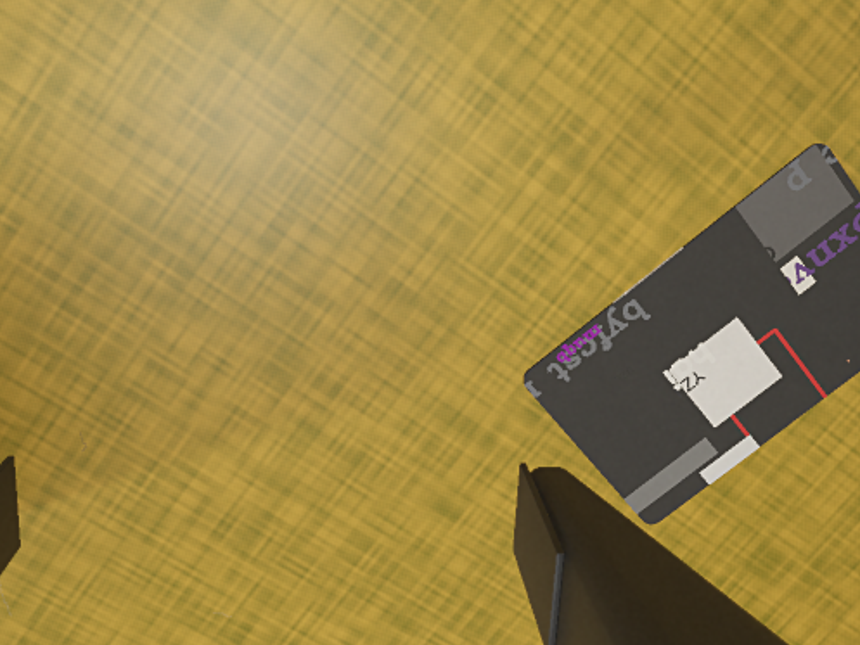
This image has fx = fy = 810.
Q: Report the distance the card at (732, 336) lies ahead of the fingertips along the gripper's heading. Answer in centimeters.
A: Along where the gripper points, the separation between its tips and the card at (732, 336) is 7.4 centimeters.
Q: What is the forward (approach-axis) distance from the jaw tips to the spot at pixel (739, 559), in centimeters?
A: Depth-wise, along the approach, the spot at pixel (739, 559) lies in front of the fingers by 7.7 centimeters.
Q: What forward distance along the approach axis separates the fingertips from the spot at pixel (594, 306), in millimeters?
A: Projected onto the approach axis, the distance from the fingertips to the spot at pixel (594, 306) comes to 74 millimeters.
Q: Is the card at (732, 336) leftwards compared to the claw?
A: No
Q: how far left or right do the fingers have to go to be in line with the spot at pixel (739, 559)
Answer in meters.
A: The side-to-side move that centers the gripper on the spot at pixel (739, 559) is 0.109 meters to the right.
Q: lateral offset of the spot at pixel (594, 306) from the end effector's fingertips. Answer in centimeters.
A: With respect to the gripper tips, the lateral displacement of the spot at pixel (594, 306) is 6.6 centimeters to the right.
